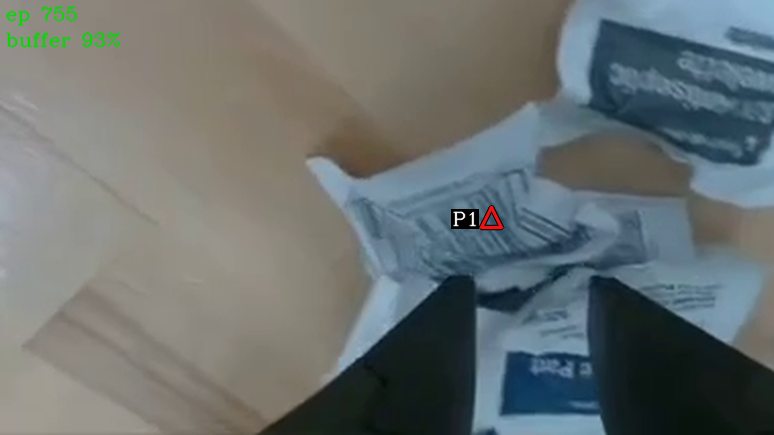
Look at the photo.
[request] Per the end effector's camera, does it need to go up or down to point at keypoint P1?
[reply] Up
